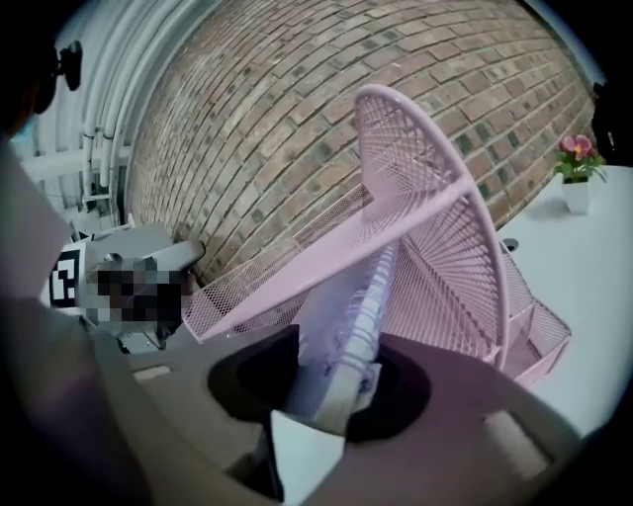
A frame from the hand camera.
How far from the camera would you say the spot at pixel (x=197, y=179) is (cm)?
~44.7 cm

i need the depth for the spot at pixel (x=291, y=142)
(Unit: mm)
~323 mm

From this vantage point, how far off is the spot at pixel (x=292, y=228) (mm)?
~401 mm

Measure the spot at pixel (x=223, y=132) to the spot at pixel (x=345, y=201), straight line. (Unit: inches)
~17.9 in

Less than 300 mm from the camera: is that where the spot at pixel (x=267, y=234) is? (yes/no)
no

